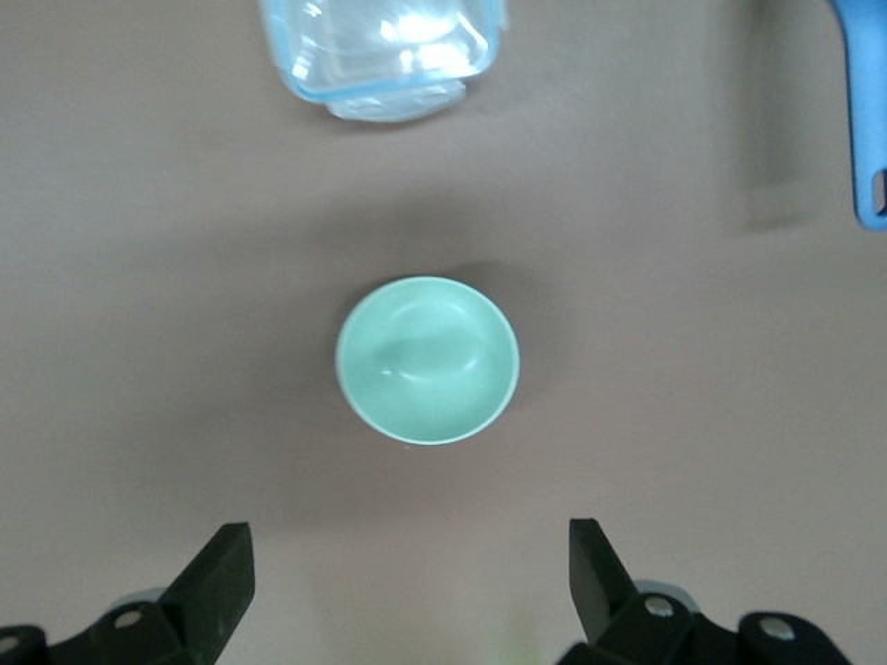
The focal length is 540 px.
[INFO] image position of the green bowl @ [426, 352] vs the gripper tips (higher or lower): higher
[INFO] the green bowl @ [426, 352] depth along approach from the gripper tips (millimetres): 280
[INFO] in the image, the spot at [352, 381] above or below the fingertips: above
